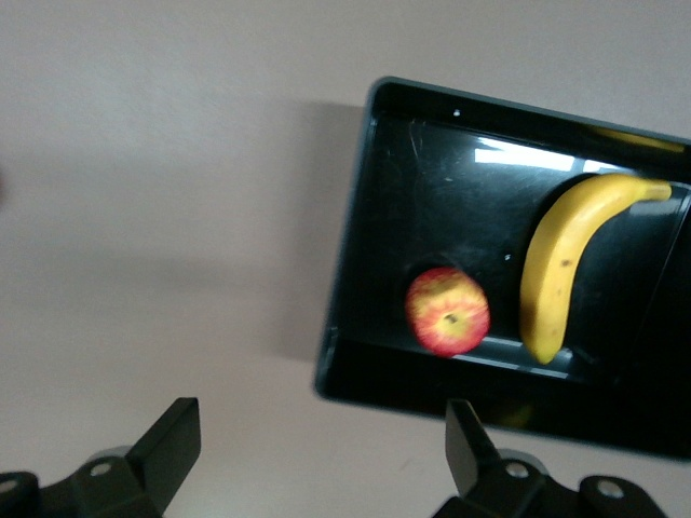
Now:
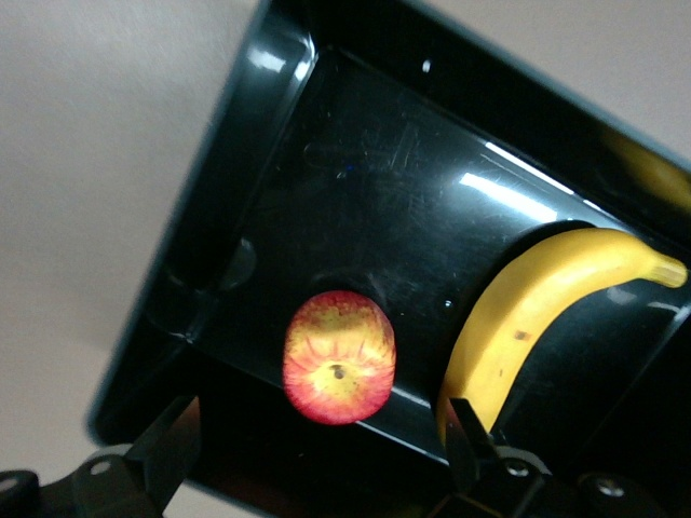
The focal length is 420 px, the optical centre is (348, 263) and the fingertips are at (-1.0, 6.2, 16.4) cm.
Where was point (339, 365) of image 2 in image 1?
[451, 314]
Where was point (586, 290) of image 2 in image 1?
[602, 220]
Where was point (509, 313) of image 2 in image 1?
[552, 251]
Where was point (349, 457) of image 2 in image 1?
[469, 379]
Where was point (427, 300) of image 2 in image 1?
[492, 259]
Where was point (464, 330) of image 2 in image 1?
[525, 271]
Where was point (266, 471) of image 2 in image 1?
[423, 395]
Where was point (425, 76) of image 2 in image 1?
[457, 117]
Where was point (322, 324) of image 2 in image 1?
[432, 291]
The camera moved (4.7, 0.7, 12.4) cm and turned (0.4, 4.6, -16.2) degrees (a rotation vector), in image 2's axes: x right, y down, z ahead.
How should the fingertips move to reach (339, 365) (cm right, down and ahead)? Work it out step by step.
Match in image 1: (451, 314)
Lens distortion: small
With the camera's turn undone = (451, 314) rotated by (-0.4, -4.6, 16.2) degrees = (398, 338)
Shift in x = 398 − 339 = 59 px
Pixels from centre = 398 − 348 = 50 px
Depth = (focal length × move right − pixels from centre × move ahead) / shift = (420 × 4.7 − 50 × 12.4) / 59 = (1974 − 620) / 59 = 1354 / 59 = 22.9 cm
Right of the camera = (x − centre x) × depth / focal length = (339 − 348) × 22.9 / 420 = -0.5 cm
Down from the camera = (y − centre y) × depth / focal length = (365 − 263) × 22.9 / 420 = 5.6 cm
From the fingertips = (right, down, depth) − fingertips = (-0.5, 5.6, 22.9) − (-1.0, 6.2, 16.4) = (0.5, -0.6, 6.5) cm
Between the fingers? no
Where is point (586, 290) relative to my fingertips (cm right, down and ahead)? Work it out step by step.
Match in image 1: (602, 220)
Lens distortion: small
With the camera's turn undone = (602, 220) rotated by (-0.4, -4.6, 16.2) degrees = (560, 290)
Shift in x = 560 − 586 = -26 px
Pixels from centre = 560 − 348 = 212 px
Depth = (focal length × move right − pixels from centre × move ahead) / shift = (420 × 4.7 − 212 × 12.4) / (-26) = (1974 − 2628.8) / (-26) = -654.8 / (-26) = 25.2 cm
Right of the camera = (x − centre x) × depth / focal length = (586 − 348) × 25.2 / 420 = 14.3 cm
Down from the camera = (y − centre y) × depth / focal length = (290 − 263) × 25.2 / 420 = 1.6 cm
From the fingertips = (right, down, depth) − fingertips = (14.3, 1.6, 25.2) − (-1.0, 6.2, 16.4) = (15.3, -4.6, 8.8) cm
Between the fingers? no
